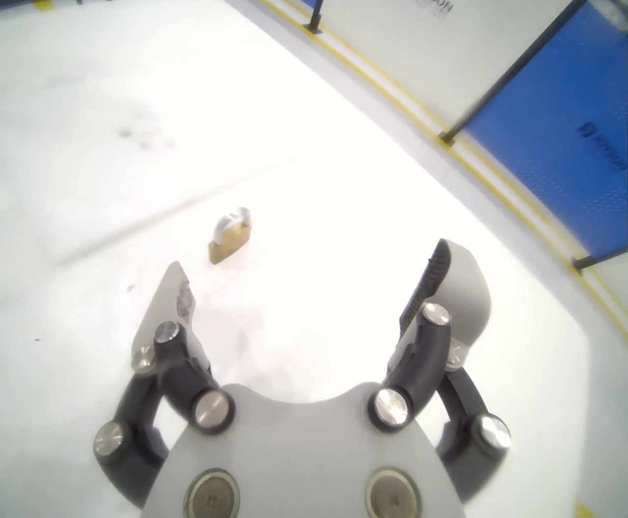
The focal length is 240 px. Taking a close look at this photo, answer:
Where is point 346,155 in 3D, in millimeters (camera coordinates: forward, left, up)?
(354, -57, 144)

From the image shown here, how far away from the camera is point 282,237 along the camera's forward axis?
0.262 m

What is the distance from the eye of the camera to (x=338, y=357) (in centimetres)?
22.6

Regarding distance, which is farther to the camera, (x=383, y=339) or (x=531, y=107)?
(x=531, y=107)

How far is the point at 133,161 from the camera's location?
0.784 feet

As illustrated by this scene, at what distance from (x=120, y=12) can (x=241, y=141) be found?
334mm

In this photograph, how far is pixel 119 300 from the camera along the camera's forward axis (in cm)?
18.5

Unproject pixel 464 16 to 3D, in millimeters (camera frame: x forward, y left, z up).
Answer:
(1333, -986, 1473)

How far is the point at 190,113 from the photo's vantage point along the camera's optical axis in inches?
11.56

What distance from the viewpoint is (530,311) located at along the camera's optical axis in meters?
0.337

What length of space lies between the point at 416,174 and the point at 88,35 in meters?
0.533

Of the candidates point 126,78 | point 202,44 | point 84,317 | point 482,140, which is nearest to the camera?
point 84,317

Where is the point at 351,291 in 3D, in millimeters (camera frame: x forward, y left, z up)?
(260, -47, -45)

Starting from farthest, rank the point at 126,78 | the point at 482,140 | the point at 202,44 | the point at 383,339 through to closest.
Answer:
the point at 482,140 → the point at 202,44 → the point at 126,78 → the point at 383,339

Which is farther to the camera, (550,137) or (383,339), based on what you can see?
(550,137)

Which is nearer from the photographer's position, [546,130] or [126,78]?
[126,78]

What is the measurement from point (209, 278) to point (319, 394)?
0.475 ft

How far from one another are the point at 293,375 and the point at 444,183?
169.2cm

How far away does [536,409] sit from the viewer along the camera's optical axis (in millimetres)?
270

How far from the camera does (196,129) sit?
28.6cm

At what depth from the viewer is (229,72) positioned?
13.96 inches

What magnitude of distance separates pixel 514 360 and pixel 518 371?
14 mm

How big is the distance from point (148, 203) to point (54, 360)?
14.5cm
